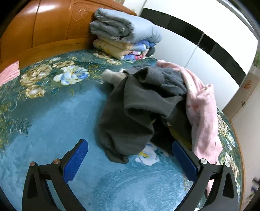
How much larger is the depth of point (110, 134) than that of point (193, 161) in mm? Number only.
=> 189
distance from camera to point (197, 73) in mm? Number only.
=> 1235
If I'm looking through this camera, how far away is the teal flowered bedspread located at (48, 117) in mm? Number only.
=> 250
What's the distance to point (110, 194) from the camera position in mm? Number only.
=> 177
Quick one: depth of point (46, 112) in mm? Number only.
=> 254
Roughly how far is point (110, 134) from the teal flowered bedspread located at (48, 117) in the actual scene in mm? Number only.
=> 221
